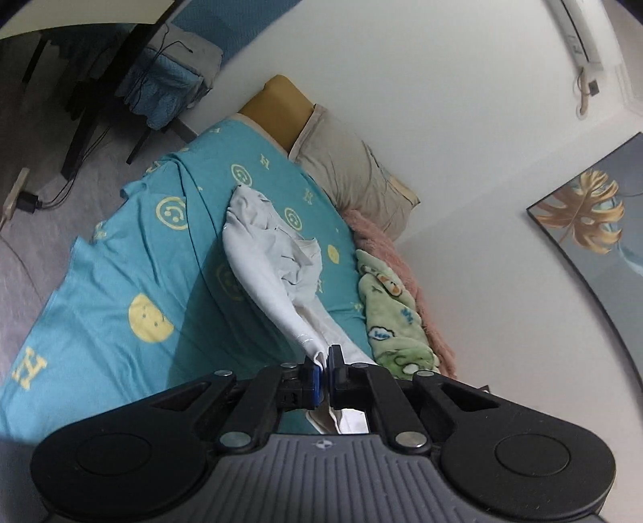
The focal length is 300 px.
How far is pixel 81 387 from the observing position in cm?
23.5

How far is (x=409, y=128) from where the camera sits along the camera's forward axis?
121.2 cm

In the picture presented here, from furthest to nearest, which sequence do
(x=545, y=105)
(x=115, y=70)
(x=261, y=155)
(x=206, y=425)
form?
(x=545, y=105), (x=261, y=155), (x=115, y=70), (x=206, y=425)

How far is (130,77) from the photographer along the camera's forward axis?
0.645 metres

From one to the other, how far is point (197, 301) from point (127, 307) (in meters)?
0.126

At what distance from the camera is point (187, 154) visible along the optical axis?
60.7 centimetres

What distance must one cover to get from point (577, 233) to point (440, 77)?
892mm

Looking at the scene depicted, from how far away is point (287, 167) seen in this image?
979mm

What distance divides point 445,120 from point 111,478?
150.9 cm

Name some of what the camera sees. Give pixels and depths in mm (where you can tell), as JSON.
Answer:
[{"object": "fuzzy green blanket", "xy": [390, 314], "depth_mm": 940}, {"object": "bedsheet", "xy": [120, 257], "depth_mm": 355}, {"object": "garment", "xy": [265, 265]}, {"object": "pillow", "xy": [354, 177], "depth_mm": 1164}]

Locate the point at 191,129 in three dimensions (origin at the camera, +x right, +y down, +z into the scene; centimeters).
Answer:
(-63.8, -72.0, 119.8)

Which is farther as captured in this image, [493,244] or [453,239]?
[453,239]

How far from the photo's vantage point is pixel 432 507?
0.127 feet

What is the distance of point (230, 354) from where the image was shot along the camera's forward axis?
1.440 feet

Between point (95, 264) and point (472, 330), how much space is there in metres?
1.185

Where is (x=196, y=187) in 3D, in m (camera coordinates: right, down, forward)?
(-0.271, -0.197, 0.570)

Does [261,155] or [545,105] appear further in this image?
[545,105]

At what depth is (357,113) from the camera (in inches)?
46.08
